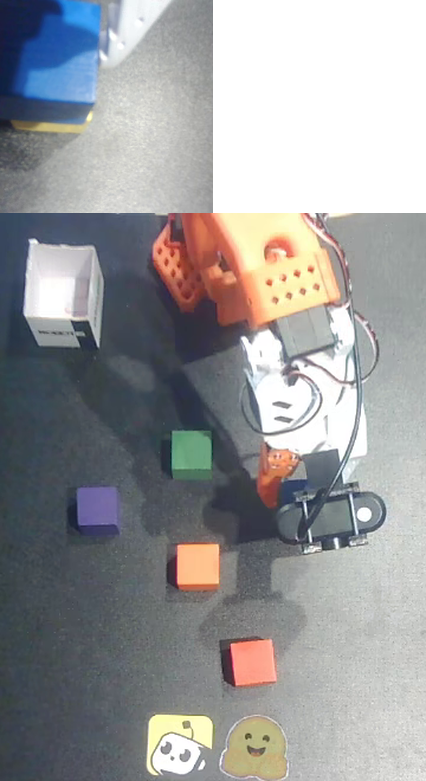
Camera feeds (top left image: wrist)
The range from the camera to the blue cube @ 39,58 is 75 millimeters.
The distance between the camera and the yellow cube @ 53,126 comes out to 114 millimeters.
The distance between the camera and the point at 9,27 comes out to 75 millimeters.
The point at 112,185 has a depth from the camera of 128 millimeters.
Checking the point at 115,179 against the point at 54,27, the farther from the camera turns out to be the point at 115,179.
